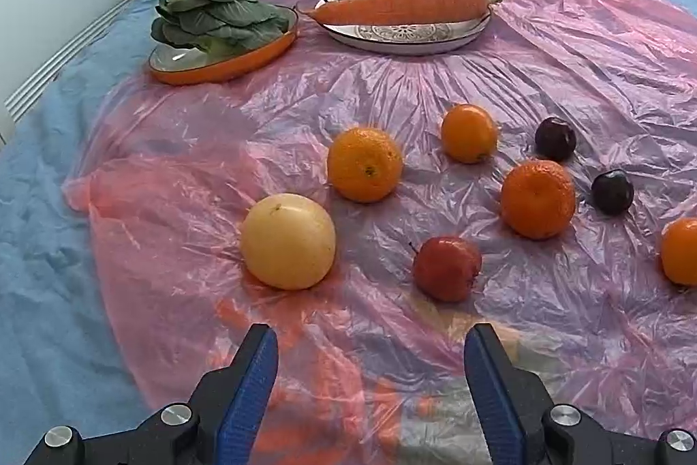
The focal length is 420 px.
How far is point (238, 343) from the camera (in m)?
0.19
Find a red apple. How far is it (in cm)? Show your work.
Location: (446, 268)
Edges: (432, 297), (459, 237)
Size in the image = sqrt((459 - 432)^2 + (297 - 237)^2) = 66 px
Actual size ≈ 3.2 cm
Depth = focal length * actual size / size in the image = 420 * 3.2 / 66 = 20.4 cm
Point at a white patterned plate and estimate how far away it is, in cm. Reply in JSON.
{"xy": [408, 37], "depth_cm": 37.1}
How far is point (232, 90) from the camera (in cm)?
34.0
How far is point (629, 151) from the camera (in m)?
0.25
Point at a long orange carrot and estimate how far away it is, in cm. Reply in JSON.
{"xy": [442, 1], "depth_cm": 37.4}
